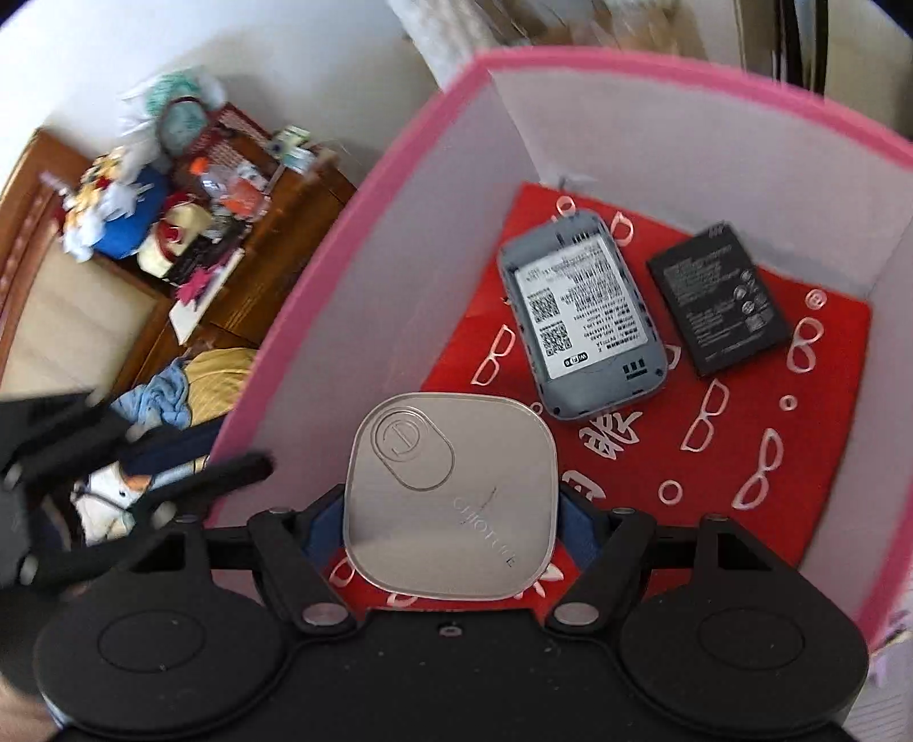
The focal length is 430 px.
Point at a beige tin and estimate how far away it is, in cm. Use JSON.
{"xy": [451, 497], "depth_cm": 11.8}
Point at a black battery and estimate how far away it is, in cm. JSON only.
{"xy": [719, 300], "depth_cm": 15.4}
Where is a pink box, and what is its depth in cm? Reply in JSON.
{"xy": [354, 240], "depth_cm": 15.6}
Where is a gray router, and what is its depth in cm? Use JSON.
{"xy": [582, 320], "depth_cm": 17.8}
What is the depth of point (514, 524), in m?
0.11
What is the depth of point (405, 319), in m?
0.20
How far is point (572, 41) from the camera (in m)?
0.59
